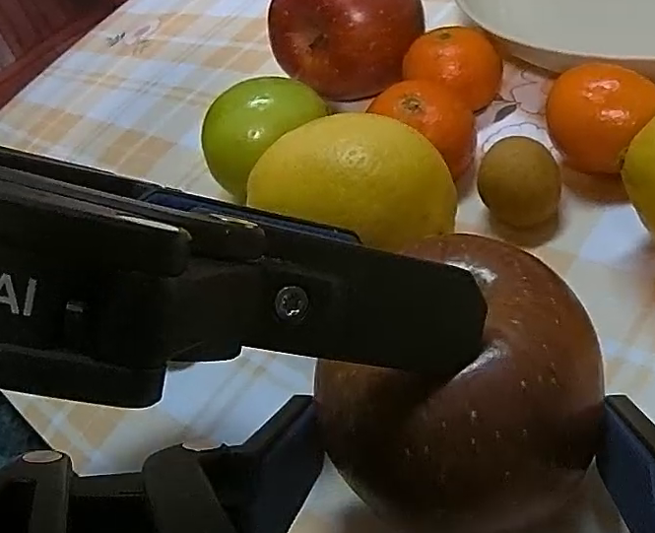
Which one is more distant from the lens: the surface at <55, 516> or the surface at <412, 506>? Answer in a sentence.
I think the surface at <412, 506>.
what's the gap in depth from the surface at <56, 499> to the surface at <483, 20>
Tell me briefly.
Something like 190 mm.
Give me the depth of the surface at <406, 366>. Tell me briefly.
Maybe 118 mm.
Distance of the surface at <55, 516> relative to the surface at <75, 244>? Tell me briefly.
Roughly 32 mm in a straight line.
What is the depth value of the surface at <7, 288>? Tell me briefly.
Around 68 mm.
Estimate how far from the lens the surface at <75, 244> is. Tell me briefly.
Looks like 69 mm.
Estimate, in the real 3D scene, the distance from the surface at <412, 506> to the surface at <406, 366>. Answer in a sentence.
I'd say 27 mm.
